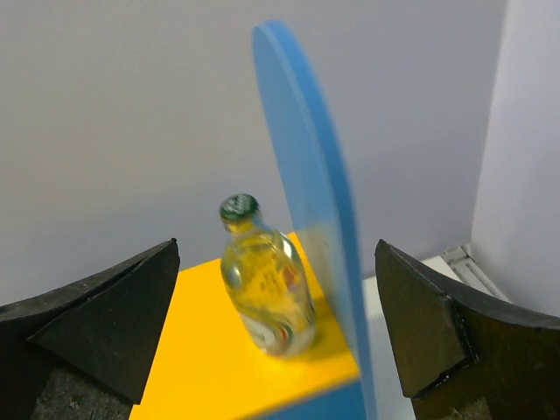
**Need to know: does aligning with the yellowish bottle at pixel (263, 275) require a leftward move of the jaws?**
Yes.

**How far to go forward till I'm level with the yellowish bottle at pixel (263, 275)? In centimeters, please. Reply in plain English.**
For the fingertips to be even with the yellowish bottle at pixel (263, 275), the arm must advance 4.4cm.

